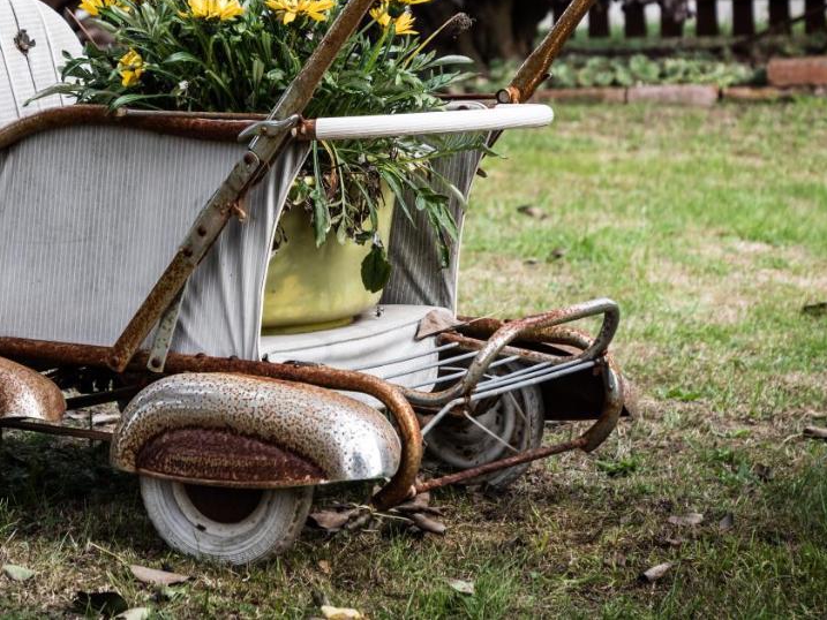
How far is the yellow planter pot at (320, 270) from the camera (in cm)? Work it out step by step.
Opposite edges: (299, 207), (299, 332)
True size ≈ 23.9 cm
Size in the image = 332 - 207 = 125 px
Focal length ≈ 1630 px
Distance = focal length * true size / size in the image = 1630 * 23.9 / 125 = 311.7 cm
